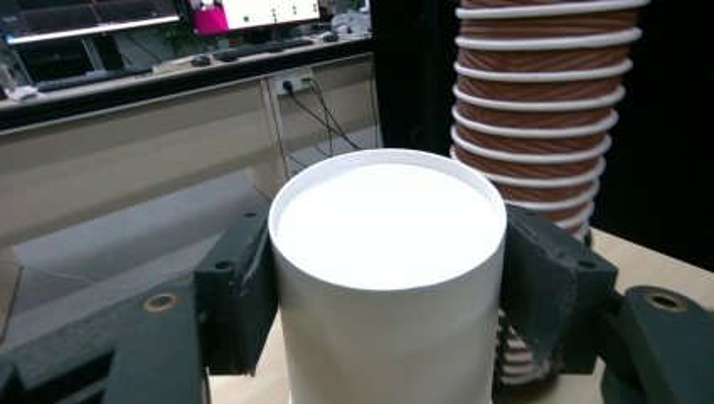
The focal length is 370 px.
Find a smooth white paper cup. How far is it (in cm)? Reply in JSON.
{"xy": [388, 278], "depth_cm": 7.4}
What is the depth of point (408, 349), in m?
0.076
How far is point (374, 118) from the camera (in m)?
1.793
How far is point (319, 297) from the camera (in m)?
0.075
